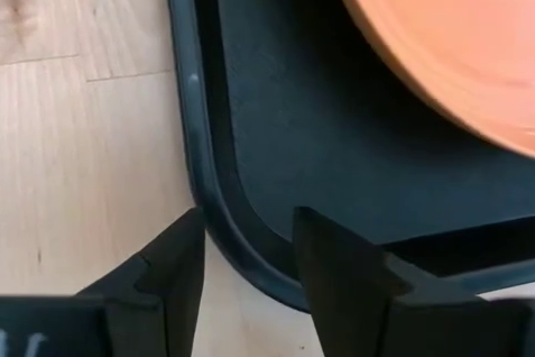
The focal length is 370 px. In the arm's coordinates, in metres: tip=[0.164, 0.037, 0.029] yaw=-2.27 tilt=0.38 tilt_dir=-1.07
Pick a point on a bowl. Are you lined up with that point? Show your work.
Bowl: at (461, 16)
Where the gripper would land: (231, 208)
Gap right in the picture: about 0.112 m
Gap up in the picture: about 0.086 m
Picture right, in the arm's axes = (cos(yaw), sin(yaw)) = (cos(-2.27), sin(-2.27)) = (-0.644, -0.765)
Picture up, in the arm's axes = (-sin(yaw), cos(yaw)) = (0.765, -0.644)
Move = gap right * picture right + gap up * picture up = 0.112 * (-0.644, -0.765) + 0.086 * (0.765, -0.644) = (-0.006, -0.141) m
New position = tip + move = (0.164, 0.037) + (-0.006, -0.141) = (0.158, -0.104) m
Distance to move = sqrt((-0.006)^2 + (-0.141)^2) = 0.141 m
Lined up (within 0.02 m)? 0.141 >= 0.02, so no
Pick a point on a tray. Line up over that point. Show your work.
Tray: at (312, 134)
Where the gripper would land: (231, 208)
Gap right in the picture: about 0.039 m
Gap up in the picture: about 0.030 m
Picture right, in the arm's axes = (cos(yaw), sin(yaw)) = (cos(-2.27), sin(-2.27)) = (-0.644, -0.765)
Picture up, in the arm's axes = (-sin(yaw), cos(yaw)) = (0.765, -0.644)
Move = gap right * picture right + gap up * picture up = 0.039 * (-0.644, -0.765) + 0.030 * (0.765, -0.644) = (-0.002, -0.049) m
New position = tip + move = (0.164, 0.037) + (-0.002, -0.049) = (0.162, -0.012) m
Distance to move = sqrt((-0.002)^2 + (-0.049)^2) = 0.049 m
Lined up already (within 0.02 m)? 0.049 >= 0.02, so no
